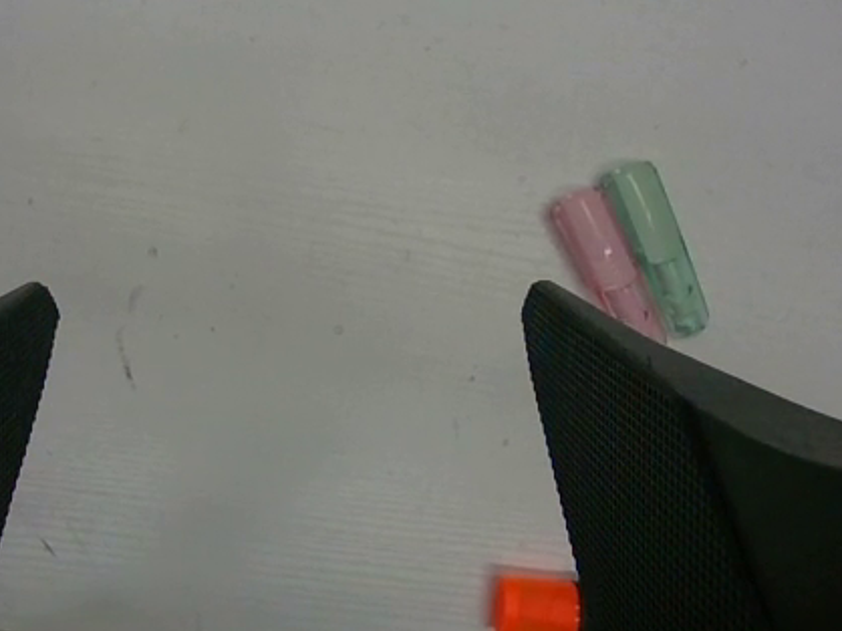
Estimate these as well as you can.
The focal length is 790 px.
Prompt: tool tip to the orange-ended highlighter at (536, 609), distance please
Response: 24.8 centimeters

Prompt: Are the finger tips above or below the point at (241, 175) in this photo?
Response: below

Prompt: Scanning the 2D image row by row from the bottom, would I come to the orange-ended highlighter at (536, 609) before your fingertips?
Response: yes

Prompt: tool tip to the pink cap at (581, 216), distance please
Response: 25.4 centimeters

